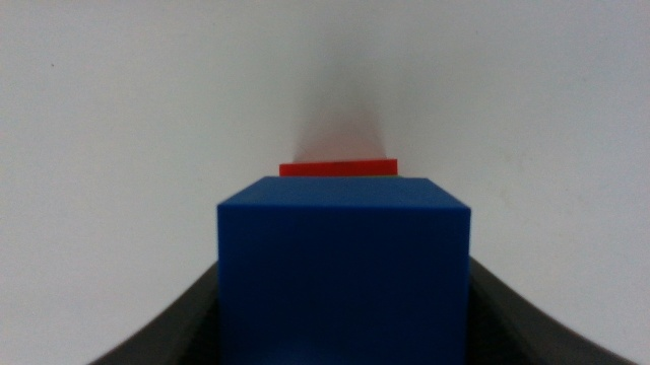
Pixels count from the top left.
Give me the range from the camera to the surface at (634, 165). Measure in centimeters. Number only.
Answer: 23.3
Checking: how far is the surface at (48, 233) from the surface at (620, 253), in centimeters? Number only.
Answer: 28.6
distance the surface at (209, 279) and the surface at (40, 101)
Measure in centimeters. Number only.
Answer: 17.6
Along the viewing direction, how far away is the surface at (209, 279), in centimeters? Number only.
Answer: 10.8
